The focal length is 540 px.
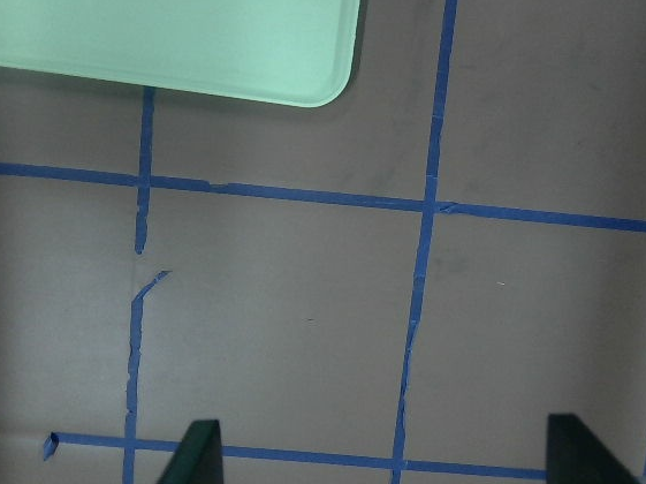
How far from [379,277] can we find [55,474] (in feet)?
1.131

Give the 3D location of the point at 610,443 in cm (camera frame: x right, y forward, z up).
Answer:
(26.5, 48.5, -18.5)

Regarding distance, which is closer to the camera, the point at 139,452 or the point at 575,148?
the point at 575,148

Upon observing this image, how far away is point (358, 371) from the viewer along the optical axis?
18.81 inches

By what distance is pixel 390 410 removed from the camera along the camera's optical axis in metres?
0.482

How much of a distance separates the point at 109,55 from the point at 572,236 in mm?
420

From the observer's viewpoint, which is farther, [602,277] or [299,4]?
[602,277]

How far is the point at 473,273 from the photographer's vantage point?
1.525 feet

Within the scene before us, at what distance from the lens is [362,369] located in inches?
18.80

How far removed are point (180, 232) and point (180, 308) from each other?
67 mm

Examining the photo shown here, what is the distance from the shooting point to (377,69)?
0.442m

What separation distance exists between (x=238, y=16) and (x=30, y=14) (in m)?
0.169

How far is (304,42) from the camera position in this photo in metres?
0.438

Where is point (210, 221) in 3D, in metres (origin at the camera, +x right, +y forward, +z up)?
(-0.097, 0.462, 0.017)

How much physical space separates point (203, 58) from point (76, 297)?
0.764 ft

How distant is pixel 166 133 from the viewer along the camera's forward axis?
0.452 m

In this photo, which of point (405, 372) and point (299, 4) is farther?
point (405, 372)

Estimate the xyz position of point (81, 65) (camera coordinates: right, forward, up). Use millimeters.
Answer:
(-198, 443, 145)

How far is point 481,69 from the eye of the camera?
44.1 centimetres

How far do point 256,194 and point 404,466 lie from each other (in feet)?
0.923

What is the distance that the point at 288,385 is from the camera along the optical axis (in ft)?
1.576
